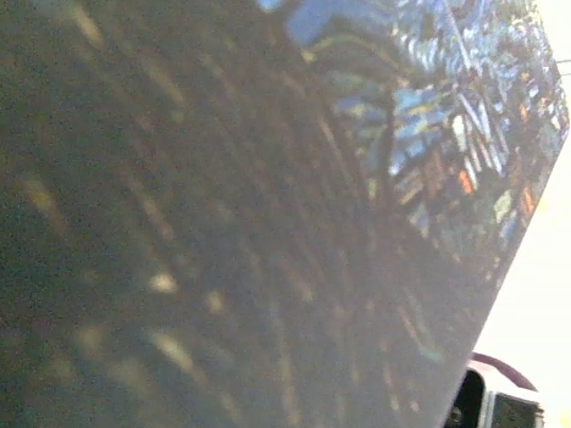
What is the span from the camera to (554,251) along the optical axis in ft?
2.09

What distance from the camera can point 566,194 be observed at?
0.65 meters

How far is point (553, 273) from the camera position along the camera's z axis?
0.63m

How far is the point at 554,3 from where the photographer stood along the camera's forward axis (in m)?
0.58

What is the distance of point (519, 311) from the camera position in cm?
63.0

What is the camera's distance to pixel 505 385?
184 millimetres

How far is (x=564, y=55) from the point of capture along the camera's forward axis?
2.205 feet

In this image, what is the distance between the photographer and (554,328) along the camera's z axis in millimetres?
612
